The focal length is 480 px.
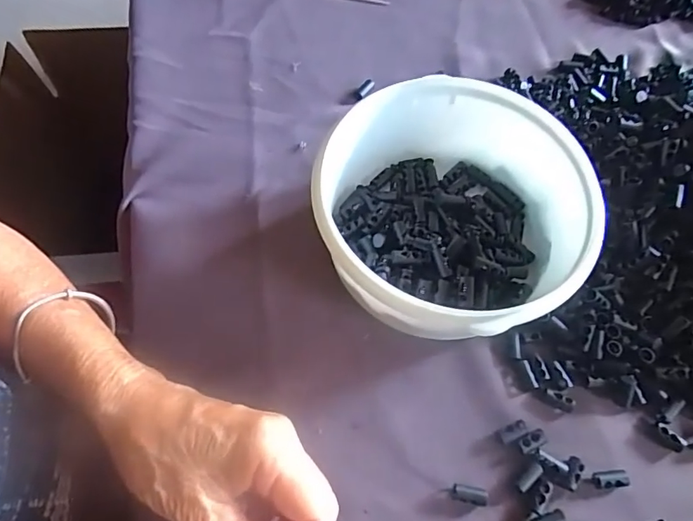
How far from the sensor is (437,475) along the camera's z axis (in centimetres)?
27.8

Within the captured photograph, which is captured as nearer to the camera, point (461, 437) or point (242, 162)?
point (461, 437)

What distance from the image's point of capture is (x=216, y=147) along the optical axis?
359 mm

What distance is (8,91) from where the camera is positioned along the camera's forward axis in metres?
0.667

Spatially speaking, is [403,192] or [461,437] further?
[403,192]

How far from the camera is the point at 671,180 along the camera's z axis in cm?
31.0

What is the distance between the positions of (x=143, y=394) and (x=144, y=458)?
3.0cm

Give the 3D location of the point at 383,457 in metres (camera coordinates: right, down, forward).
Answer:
(0.022, 0.115, 0.279)

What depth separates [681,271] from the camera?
29.9cm

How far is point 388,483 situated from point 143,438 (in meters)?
0.138

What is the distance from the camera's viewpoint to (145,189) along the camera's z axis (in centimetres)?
34.4

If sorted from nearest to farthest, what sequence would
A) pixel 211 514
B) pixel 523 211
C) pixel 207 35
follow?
pixel 211 514 < pixel 523 211 < pixel 207 35

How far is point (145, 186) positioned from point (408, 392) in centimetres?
23.2

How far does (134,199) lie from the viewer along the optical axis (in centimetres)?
34.4

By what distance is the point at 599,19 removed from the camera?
0.440 meters

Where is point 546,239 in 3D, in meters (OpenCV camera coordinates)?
(0.134, -0.014, 0.321)

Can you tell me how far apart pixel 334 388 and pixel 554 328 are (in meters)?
0.145

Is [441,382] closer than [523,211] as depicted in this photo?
Yes

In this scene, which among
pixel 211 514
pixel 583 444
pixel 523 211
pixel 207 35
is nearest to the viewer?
pixel 211 514

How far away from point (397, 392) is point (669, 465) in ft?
0.544

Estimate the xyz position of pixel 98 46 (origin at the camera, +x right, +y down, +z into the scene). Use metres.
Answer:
(-0.367, -0.316, 0.709)

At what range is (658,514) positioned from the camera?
273 millimetres

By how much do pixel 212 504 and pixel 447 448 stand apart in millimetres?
141
